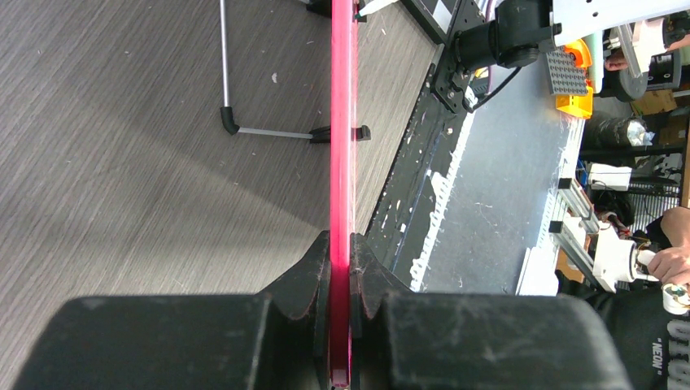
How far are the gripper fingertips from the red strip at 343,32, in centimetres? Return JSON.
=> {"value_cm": 8.1}
